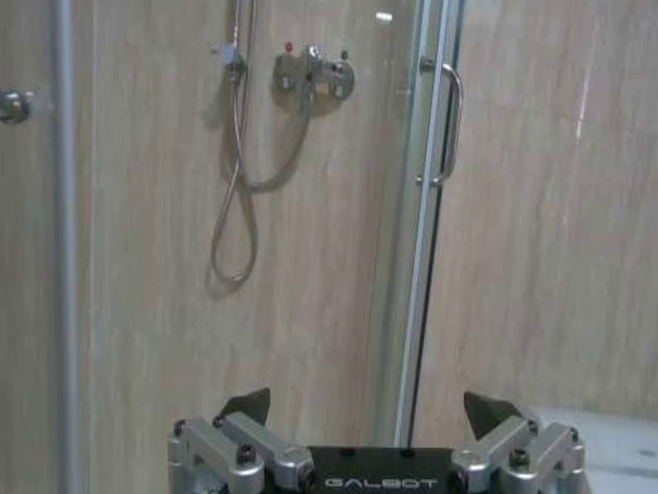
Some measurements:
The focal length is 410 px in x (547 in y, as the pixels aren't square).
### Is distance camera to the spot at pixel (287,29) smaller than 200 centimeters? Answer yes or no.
Yes.

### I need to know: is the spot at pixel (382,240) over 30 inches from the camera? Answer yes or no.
Yes.

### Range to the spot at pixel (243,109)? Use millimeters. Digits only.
1092

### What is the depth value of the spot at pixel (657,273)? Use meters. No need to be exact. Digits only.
1.12

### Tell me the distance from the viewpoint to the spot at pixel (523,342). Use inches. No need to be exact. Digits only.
44

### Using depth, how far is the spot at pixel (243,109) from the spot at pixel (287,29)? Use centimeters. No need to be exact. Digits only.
19

